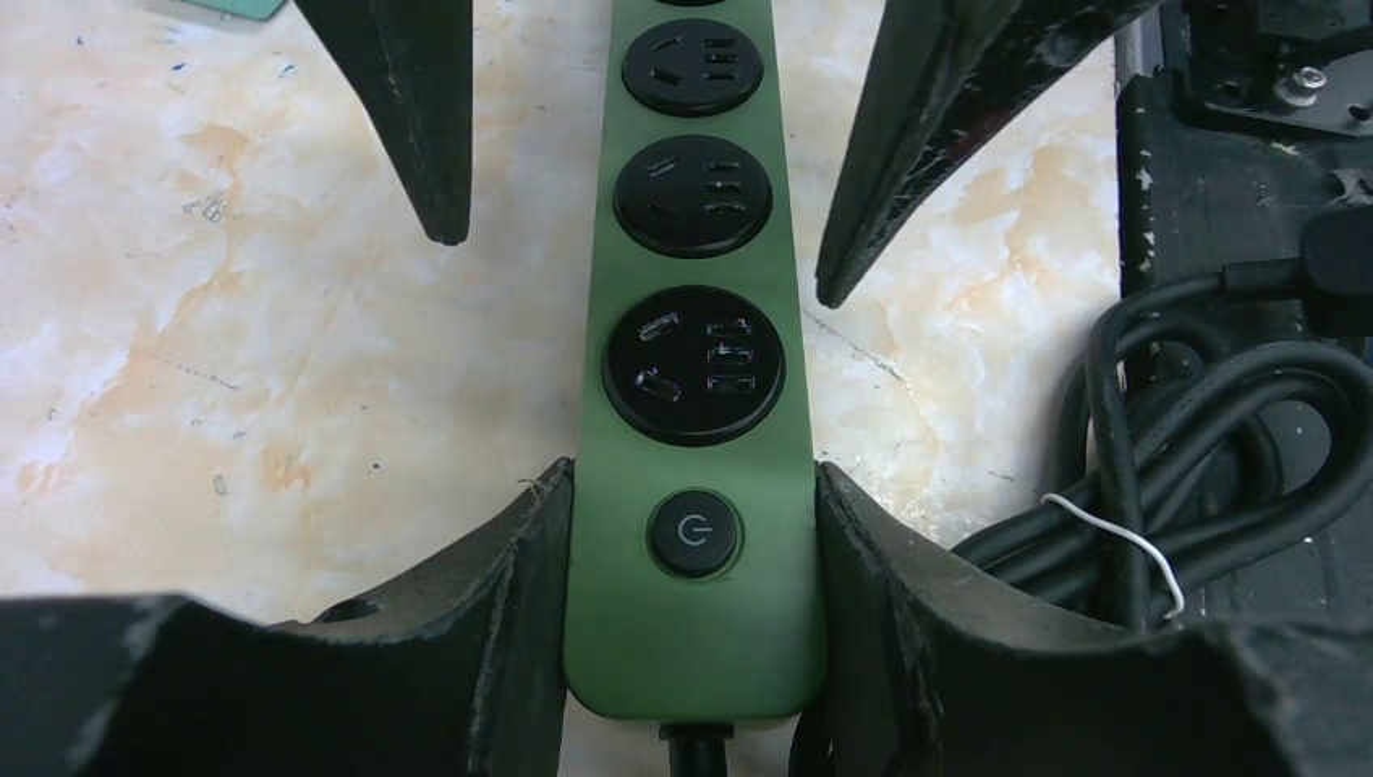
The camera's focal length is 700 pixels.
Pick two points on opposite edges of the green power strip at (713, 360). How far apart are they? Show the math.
Real span ≈ 4.3 cm
Endpoints: (586, 360), (803, 360)
Apparent span = 803 - 586 = 217 px
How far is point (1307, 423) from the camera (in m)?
0.189
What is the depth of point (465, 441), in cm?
17.6
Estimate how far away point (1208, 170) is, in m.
0.227
